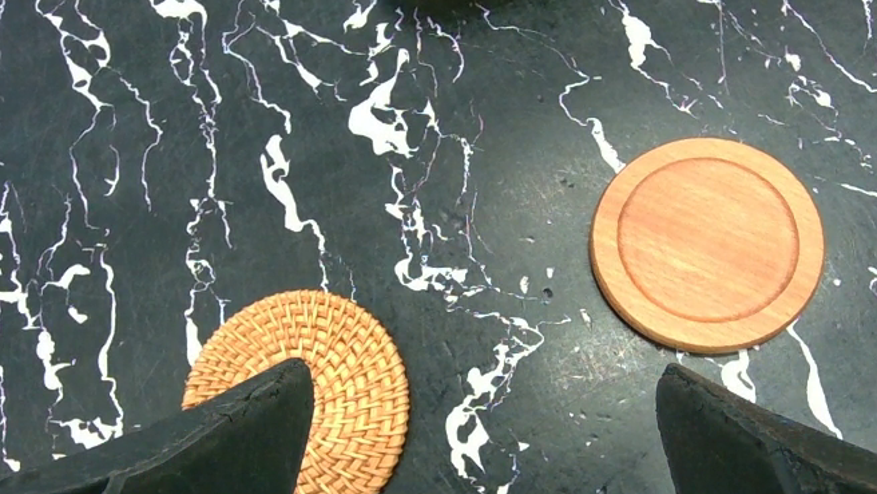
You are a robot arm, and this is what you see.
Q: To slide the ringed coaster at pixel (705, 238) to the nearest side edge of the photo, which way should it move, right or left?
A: Right.
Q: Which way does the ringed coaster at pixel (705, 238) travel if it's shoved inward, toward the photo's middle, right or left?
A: Left.
